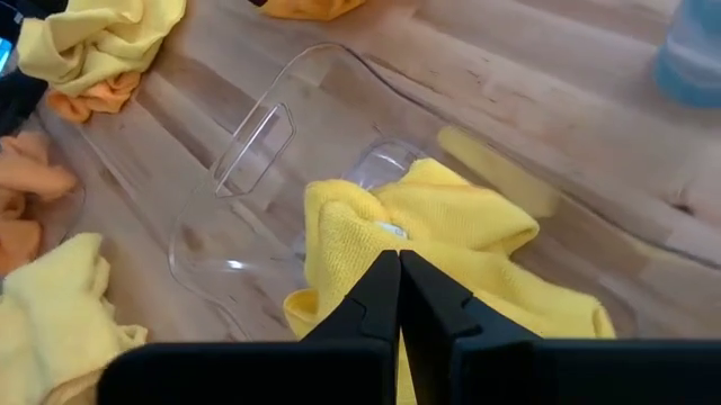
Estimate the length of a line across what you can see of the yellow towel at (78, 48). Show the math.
Physical size ≈ 16.6 cm
Endpoints: (17, 48), (159, 48)
Apparent size = 159 - 17 = 142 px
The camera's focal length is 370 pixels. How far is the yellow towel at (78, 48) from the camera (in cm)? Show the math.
Distance = focal length × physical size / apparent size = 370 × 16.6 / 142 = 43.3 cm
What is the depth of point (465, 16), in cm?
29.8
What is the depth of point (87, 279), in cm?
36.3
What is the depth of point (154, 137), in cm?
43.3
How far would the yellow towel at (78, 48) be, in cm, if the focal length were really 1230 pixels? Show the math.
Distance = focal length × physical size / apparent size = 1230 × 16.6 / 142 = 143.8 cm
